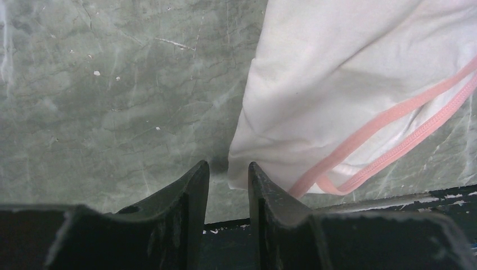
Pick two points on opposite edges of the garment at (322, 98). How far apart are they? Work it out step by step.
Real size ≈ 14.2 cm
Edge pixels: (243, 98), (466, 98)
Size in the image = 466 − 243 = 223 px
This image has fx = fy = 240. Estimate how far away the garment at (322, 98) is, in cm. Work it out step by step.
Depth = focal length × real size ÷ size in the image = 240 × 14.2 ÷ 223 = 15.3 cm
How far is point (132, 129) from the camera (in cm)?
14.9
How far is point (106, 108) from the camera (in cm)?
14.2
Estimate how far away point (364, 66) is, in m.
0.136
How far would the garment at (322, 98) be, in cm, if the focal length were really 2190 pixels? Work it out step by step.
Depth = focal length × real size ÷ size in the image = 2190 × 14.2 ÷ 223 = 139.5 cm
